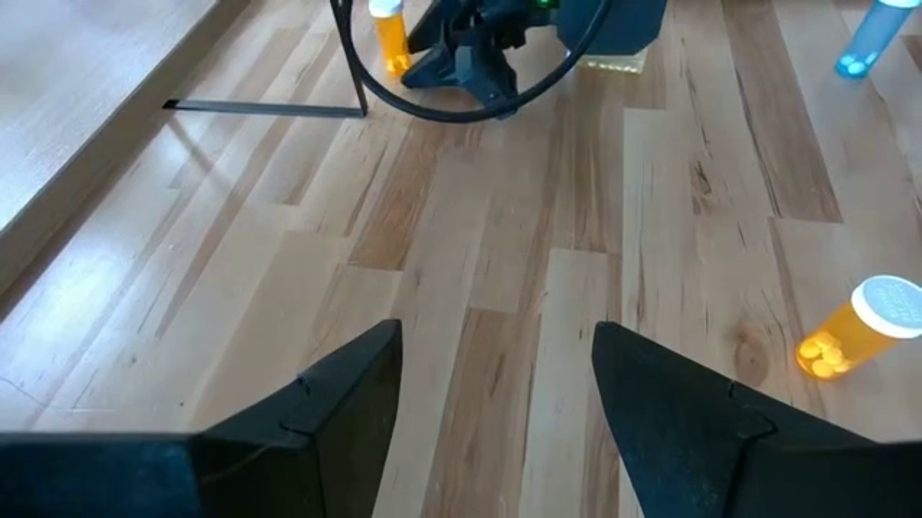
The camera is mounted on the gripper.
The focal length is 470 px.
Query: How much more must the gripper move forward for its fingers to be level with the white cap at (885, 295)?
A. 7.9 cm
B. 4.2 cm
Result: A
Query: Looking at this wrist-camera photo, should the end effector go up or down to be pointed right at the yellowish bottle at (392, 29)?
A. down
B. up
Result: B
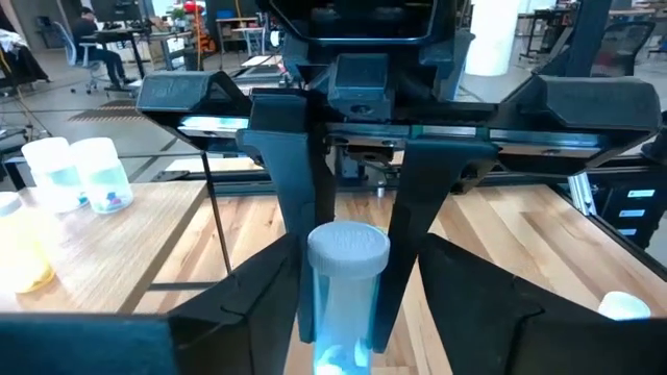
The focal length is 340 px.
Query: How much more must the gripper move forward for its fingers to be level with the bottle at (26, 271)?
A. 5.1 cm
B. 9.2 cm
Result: B
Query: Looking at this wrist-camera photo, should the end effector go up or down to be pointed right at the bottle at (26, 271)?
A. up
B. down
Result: B
